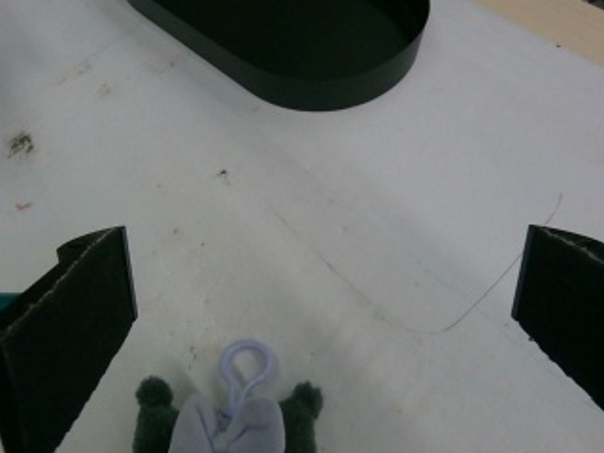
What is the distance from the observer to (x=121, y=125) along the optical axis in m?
0.291

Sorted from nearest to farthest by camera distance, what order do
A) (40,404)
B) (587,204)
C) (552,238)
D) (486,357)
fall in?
(40,404) < (552,238) < (486,357) < (587,204)

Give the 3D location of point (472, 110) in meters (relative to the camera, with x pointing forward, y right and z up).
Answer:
(0.284, 0.115, 0.079)

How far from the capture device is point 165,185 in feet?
0.876

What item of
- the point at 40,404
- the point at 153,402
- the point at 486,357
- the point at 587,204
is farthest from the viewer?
the point at 587,204

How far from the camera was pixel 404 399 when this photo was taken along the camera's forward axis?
0.677 feet

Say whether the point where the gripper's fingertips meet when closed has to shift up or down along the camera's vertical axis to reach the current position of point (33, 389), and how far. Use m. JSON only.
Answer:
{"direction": "down", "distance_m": 0.016}

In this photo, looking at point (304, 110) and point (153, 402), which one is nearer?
point (153, 402)

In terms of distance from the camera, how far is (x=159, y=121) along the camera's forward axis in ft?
0.957

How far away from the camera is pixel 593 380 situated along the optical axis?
78 millimetres

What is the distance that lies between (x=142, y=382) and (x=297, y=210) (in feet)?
0.423

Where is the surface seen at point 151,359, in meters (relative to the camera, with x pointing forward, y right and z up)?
(0.218, -0.082, -0.073)

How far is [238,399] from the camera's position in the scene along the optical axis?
0.207 m

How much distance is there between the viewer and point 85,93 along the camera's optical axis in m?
0.307

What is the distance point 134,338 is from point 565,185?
0.269m

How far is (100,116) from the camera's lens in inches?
11.67

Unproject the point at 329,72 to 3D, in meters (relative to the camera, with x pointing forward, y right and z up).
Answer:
(0.301, 0.019, 0.113)

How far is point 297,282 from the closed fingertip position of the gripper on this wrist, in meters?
0.125

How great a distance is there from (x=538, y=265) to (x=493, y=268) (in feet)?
0.512

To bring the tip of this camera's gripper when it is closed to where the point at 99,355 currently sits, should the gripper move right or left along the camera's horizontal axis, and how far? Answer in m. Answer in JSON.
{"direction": "left", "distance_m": 0.042}

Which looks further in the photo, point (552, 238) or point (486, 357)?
point (486, 357)

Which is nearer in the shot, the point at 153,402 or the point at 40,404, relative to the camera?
the point at 40,404

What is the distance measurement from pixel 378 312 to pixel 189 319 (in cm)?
10.5

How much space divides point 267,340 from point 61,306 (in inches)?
6.44

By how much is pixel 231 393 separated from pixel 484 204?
0.181m

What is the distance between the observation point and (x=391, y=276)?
234 mm

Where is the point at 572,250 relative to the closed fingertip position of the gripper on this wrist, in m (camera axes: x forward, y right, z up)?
(-0.032, 0.049, 0.004)
